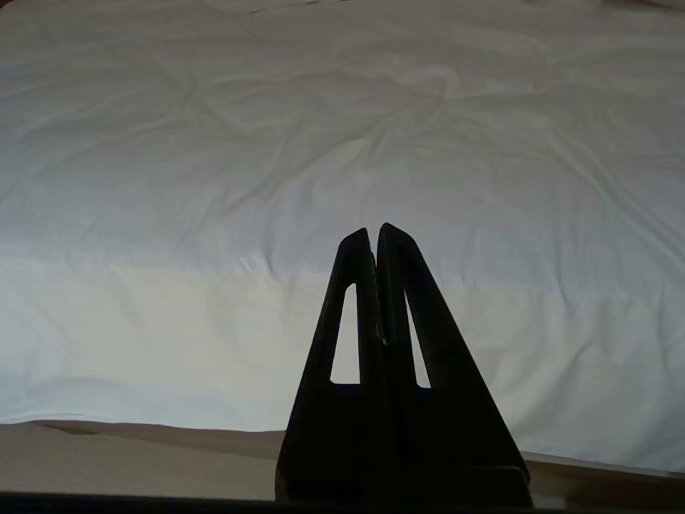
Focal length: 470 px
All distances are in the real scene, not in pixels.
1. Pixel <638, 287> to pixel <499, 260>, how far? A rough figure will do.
10 centimeters
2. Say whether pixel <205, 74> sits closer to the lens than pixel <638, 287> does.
no
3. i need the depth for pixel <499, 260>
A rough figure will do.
36 centimeters
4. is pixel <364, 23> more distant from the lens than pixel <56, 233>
yes
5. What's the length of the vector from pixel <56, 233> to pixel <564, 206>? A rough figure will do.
43 centimeters
